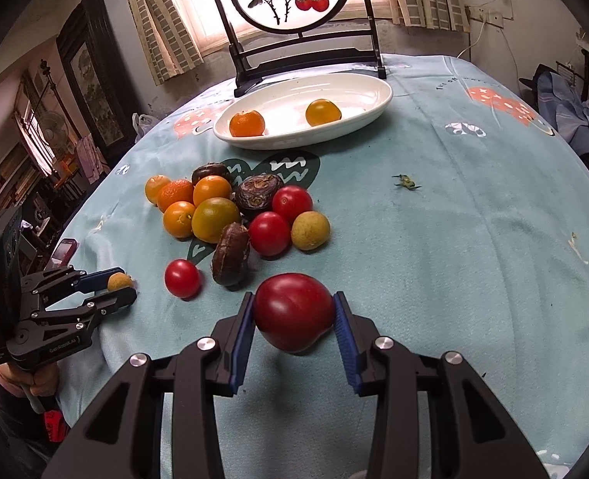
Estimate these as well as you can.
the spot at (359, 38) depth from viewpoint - 77 cm.
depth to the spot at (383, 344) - 7 cm.
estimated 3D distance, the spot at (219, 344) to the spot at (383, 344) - 6 cm.
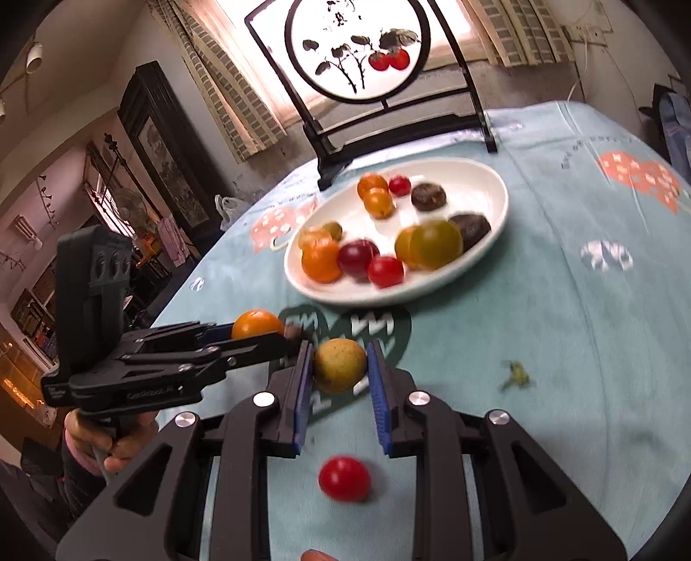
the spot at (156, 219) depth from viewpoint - 188 cm.
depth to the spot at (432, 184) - 28 cm.
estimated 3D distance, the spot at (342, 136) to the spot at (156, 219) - 181 cm.
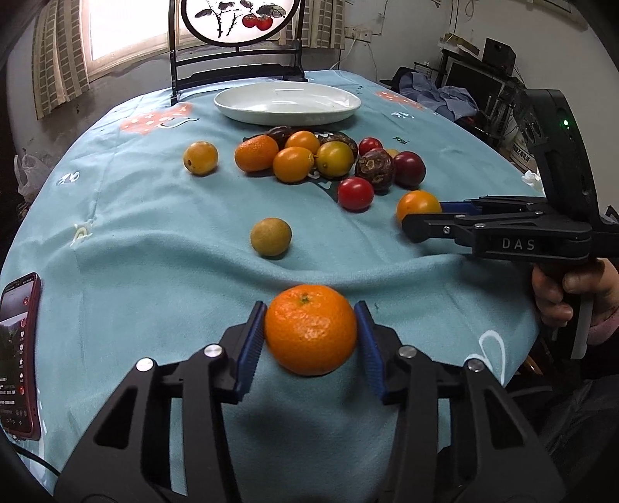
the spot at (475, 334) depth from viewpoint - 12 cm.
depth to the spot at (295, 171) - 21 cm.
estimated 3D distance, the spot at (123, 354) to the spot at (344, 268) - 16 cm.
